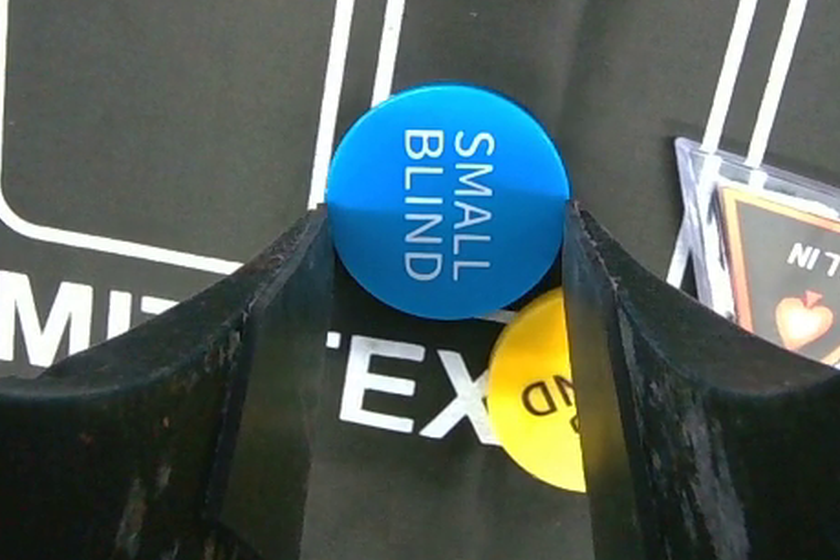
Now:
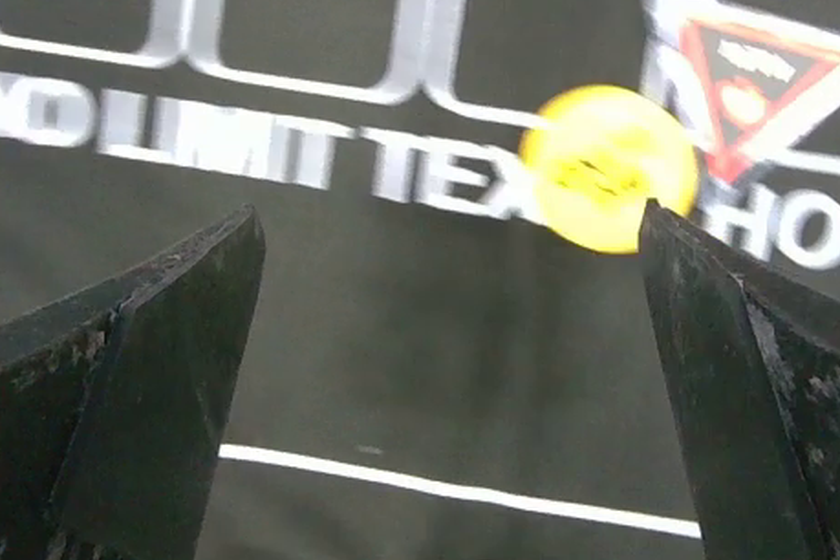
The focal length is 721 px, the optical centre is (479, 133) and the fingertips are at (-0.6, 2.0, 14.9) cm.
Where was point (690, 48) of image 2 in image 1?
[728, 232]
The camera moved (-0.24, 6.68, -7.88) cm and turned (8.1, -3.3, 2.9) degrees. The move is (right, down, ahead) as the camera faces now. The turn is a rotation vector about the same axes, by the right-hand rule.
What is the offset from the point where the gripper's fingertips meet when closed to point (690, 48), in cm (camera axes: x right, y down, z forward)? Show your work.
Same point in image 1: (728, 232)
Lens distortion: small
With the camera's turn undone = (728, 232) rotated by (-8.1, 3.3, -2.9) degrees = (791, 327)
Shift in y = 327 - 48 = 279 px
Pixels from centre = 327 - 133 = 194 px
Depth = (focal length · move down - pixels from centre · move ahead) / shift = (721 · 6.68 - 194 · (-7.88)) / 279 = (4816.28 - (-1528.72)) / 279 = 6345 / 279 = 22.7 cm
Right of the camera = (x - centre x) · depth / focal length = (690 - 479) · 22.7 / 721 = 6.6 cm
Down from the camera = (y - centre y) · depth / focal length = (48 - 133) · 22.7 / 721 = -2.7 cm
Offset = (right, down, depth) - fingertips = (6.6, -2.7, 22.7) - (-0.6, 2.0, 14.9) = (7.2, -4.7, 7.8) cm
Is that point where the fingertips would close? no
